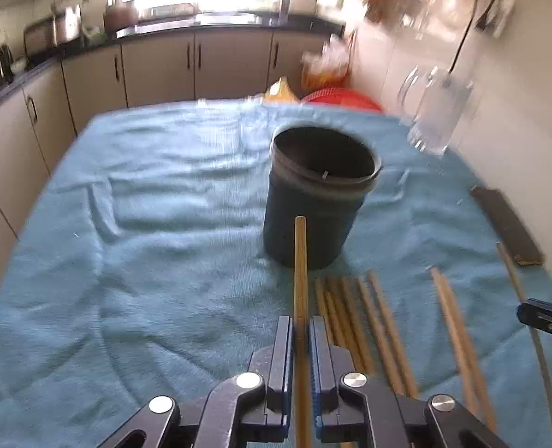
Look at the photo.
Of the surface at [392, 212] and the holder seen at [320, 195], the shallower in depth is the holder seen at [320, 195].
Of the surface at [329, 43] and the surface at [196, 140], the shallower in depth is the surface at [196, 140].
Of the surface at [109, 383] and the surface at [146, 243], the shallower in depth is the surface at [109, 383].
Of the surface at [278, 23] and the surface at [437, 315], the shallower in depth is the surface at [437, 315].
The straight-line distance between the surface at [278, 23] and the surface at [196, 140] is 1191 mm.
